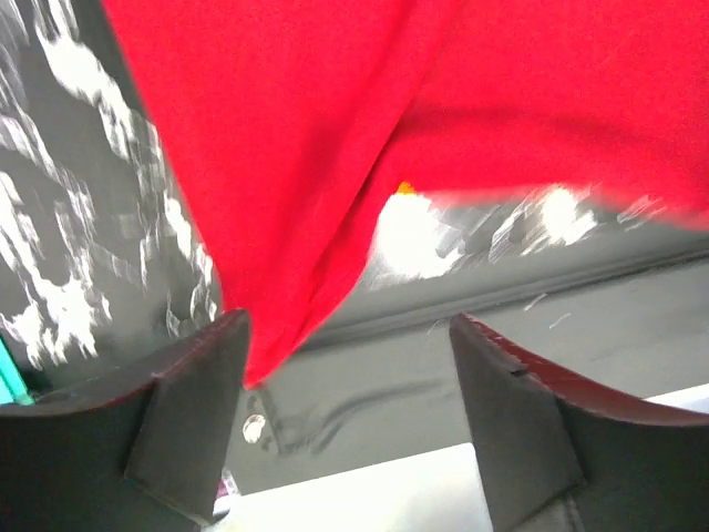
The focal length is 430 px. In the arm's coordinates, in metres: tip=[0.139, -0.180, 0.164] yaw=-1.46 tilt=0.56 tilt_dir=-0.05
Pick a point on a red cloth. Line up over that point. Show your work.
Red cloth: at (294, 110)
Going straight down, the gripper lands at: (331, 236)
Offset right in the image ≈ -0.023 m
Offset up in the image ≈ 0.077 m
Image right, in the arm's axes = (cos(yaw), sin(yaw)) = (cos(-1.46), sin(-1.46)) = (0.111, -0.994)
Image up, in the arm's axes = (-sin(yaw), cos(yaw)) = (0.994, 0.111)
Move = offset right × image right + offset up × image up = -0.023 × (0.111, -0.994) + 0.077 × (0.994, 0.111) = (0.074, 0.031) m
New position = tip + move = (0.139, -0.180) + (0.074, 0.031) = (0.213, -0.149) m
Distance to move = √(0.074² + 0.031²) = 0.080 m
Lined up before the move (within 0.02 m)? 0.080 ≥ 0.02, so no
